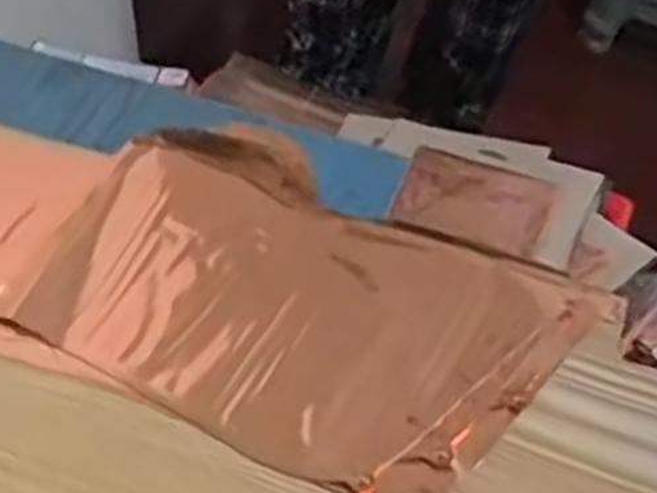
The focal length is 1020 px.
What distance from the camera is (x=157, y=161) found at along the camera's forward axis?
61.9 cm

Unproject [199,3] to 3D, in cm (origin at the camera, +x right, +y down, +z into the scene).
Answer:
(-18.9, -35.6, 149.4)

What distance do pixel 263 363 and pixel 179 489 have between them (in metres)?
0.081

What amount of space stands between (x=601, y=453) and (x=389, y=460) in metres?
0.106

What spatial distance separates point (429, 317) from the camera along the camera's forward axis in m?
0.553

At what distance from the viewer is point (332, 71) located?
143.2 cm

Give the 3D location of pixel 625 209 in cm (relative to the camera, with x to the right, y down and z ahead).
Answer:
(27.6, -3.4, 94.5)

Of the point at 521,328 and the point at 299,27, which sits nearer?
the point at 521,328

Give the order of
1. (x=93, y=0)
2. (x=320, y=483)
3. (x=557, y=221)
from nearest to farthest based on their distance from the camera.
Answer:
(x=320, y=483)
(x=557, y=221)
(x=93, y=0)

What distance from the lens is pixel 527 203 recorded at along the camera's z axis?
0.845 m

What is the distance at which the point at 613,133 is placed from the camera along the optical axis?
1.452 meters

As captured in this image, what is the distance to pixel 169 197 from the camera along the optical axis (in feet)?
1.936

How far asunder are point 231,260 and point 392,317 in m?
0.097

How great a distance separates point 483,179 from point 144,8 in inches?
31.75

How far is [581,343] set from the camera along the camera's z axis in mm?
542

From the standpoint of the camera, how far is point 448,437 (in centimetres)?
50.3

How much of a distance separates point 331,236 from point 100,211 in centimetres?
13.5

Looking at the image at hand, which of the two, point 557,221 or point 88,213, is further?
point 557,221

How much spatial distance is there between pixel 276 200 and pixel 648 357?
454 millimetres

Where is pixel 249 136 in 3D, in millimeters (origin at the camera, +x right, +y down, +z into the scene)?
(-50, -70, 651)

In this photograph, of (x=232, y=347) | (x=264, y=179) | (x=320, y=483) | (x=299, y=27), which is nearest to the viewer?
(x=320, y=483)

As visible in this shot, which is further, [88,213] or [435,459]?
[88,213]

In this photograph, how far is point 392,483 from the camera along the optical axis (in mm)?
485
